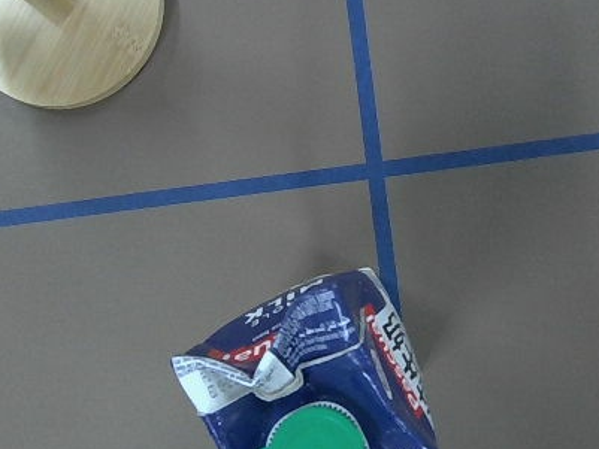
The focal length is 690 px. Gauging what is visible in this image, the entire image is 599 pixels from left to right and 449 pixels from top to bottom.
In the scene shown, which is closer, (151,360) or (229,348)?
(229,348)

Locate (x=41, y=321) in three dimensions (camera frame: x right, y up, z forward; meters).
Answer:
(-0.159, -0.060, 0.438)

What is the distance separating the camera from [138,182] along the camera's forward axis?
437 millimetres

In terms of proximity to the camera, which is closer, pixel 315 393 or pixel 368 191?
pixel 315 393

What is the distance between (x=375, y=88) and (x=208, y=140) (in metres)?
0.108

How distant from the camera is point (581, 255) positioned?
1.318ft

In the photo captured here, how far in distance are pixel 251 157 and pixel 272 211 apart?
0.117 ft

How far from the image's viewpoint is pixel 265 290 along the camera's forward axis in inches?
16.64

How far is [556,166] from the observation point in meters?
0.407

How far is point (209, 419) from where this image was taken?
0.221m

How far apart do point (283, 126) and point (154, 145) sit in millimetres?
81

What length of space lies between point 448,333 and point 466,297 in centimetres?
2.4

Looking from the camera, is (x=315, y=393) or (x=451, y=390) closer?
(x=315, y=393)

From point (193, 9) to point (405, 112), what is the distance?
0.148 meters

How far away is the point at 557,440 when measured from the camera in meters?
0.396

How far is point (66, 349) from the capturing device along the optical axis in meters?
0.435

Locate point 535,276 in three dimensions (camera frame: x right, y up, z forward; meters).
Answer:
(0.139, -0.031, 0.404)

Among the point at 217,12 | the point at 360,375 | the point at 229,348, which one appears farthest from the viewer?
the point at 217,12

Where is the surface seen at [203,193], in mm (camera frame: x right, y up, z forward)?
(-59, 19, 431)

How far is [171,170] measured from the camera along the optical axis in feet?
1.426

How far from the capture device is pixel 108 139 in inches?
17.35

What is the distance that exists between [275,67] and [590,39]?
0.626 feet

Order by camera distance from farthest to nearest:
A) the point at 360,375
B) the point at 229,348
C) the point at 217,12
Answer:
the point at 217,12 → the point at 229,348 → the point at 360,375
